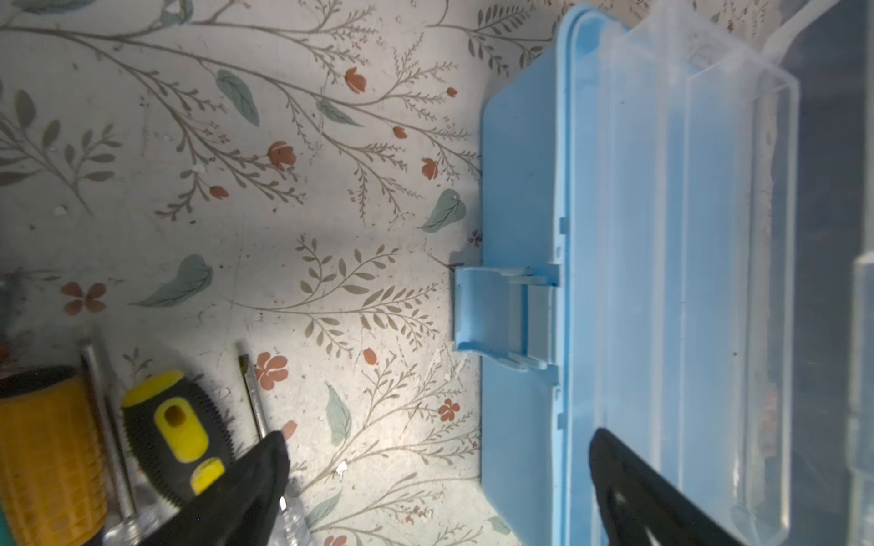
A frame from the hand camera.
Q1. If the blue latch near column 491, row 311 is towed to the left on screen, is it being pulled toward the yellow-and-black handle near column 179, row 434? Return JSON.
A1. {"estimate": "yes"}

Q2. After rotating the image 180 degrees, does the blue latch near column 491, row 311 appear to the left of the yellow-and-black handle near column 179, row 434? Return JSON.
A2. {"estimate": "yes"}

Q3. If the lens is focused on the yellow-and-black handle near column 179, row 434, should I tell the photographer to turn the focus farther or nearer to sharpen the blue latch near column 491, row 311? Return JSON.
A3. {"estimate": "farther"}

